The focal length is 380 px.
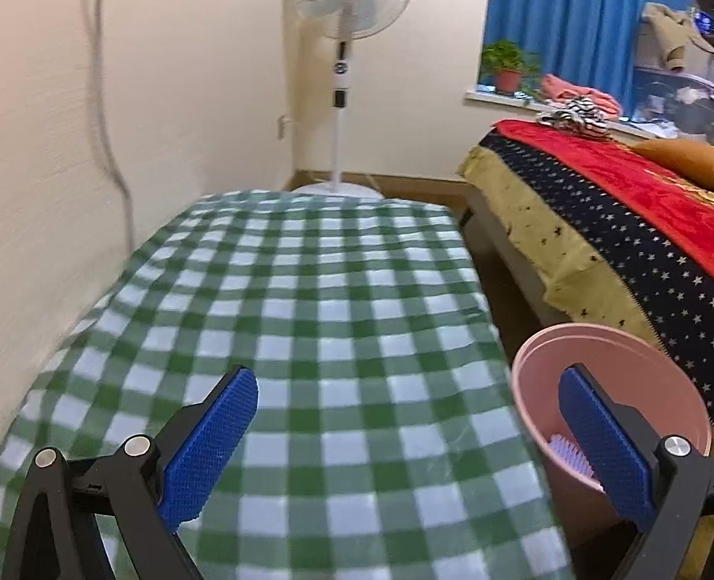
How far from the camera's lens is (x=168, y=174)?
21.82 inches

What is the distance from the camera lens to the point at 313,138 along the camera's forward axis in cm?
158.0

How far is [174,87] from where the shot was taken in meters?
0.506

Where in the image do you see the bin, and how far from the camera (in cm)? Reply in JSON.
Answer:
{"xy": [643, 382], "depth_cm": 37.2}

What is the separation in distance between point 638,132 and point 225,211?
2.018 meters

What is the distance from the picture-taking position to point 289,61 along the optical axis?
1239 millimetres

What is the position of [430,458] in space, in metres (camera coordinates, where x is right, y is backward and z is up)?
(0.052, -0.262, -0.128)

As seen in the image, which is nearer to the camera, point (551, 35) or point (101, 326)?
point (101, 326)

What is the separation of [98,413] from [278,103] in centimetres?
122.1

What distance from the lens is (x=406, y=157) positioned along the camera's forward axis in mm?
1628

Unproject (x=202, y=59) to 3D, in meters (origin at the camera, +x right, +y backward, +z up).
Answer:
(-0.307, -0.573, 0.416)

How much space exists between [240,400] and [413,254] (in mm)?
437

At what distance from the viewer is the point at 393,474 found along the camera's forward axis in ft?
0.829

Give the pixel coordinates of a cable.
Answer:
(98, 43)

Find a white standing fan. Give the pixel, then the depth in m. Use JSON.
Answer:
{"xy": [345, 43], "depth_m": 1.175}

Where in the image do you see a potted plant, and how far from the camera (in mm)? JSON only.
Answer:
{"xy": [508, 68], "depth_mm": 1530}

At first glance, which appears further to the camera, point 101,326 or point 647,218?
point 647,218

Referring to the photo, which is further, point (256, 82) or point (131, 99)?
point (256, 82)

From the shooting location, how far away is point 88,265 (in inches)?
14.68

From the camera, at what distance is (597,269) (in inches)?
20.34

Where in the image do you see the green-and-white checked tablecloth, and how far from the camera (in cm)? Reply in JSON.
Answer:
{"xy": [299, 326], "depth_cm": 39.1}

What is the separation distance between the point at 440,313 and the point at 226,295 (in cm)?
24.5
